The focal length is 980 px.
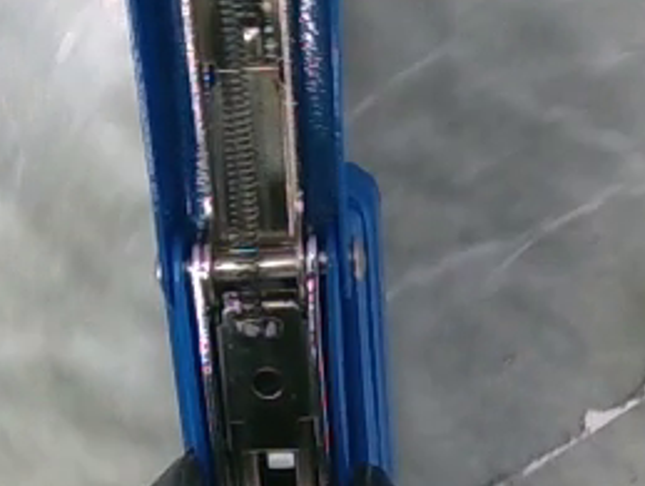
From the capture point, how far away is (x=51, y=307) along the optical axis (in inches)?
6.61

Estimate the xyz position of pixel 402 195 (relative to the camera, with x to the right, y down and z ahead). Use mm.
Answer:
(12, -7, 156)

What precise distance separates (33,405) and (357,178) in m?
0.076

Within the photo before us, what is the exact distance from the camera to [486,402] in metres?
0.167

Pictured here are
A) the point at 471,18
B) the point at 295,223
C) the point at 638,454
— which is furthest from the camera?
the point at 638,454

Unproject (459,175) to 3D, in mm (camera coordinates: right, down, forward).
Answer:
(21, -10, 154)

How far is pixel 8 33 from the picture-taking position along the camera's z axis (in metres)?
0.153

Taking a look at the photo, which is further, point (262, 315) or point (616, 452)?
point (616, 452)

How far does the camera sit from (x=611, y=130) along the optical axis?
0.150m

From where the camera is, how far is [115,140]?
0.157m

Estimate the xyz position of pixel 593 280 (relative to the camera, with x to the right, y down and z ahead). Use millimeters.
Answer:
(44, 6, 158)

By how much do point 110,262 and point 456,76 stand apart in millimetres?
64

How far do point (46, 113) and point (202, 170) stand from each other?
4.4 centimetres

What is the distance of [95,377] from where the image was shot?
0.172 metres

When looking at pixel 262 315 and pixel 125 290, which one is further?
pixel 125 290

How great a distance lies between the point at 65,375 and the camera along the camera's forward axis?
172 mm

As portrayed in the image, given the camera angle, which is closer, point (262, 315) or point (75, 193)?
point (262, 315)

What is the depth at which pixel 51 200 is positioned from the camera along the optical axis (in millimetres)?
161

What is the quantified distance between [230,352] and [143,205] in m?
0.041

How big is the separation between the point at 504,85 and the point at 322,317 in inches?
1.86

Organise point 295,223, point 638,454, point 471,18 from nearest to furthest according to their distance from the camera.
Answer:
point 295,223 < point 471,18 < point 638,454

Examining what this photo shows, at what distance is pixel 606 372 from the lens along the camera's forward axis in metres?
0.163
